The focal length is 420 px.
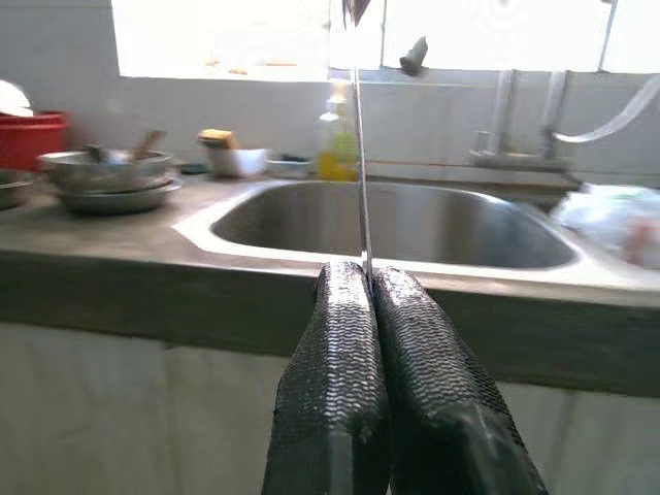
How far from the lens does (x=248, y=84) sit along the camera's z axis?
840 millimetres

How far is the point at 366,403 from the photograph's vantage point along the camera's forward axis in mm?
56

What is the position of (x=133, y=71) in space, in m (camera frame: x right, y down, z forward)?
(-0.418, -0.364, 0.891)

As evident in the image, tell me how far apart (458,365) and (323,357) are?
0.066ft

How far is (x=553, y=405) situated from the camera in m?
0.355

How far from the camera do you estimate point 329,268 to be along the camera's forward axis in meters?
0.091

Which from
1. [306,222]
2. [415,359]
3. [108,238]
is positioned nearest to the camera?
[415,359]

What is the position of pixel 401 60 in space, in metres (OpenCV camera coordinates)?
(0.101, -0.257, 0.590)

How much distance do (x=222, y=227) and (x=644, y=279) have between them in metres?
0.439

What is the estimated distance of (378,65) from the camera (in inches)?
33.37

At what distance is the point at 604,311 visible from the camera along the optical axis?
1.023 ft

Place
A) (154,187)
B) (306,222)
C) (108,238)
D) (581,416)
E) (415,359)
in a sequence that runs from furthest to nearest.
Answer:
1. (306,222)
2. (154,187)
3. (108,238)
4. (581,416)
5. (415,359)

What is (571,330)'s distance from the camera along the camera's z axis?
1.050 feet

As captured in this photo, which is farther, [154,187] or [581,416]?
[154,187]

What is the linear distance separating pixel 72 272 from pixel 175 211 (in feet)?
0.581

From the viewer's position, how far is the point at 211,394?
41.2 centimetres

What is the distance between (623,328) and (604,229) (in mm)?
200

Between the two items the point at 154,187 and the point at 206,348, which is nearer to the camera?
the point at 206,348

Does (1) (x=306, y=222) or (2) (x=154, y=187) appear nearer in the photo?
(2) (x=154, y=187)

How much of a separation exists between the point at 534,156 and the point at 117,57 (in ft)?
2.740

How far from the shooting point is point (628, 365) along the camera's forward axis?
0.324 meters

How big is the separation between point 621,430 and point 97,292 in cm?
47.0

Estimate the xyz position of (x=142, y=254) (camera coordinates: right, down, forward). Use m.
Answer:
(-0.169, 0.010, 0.379)
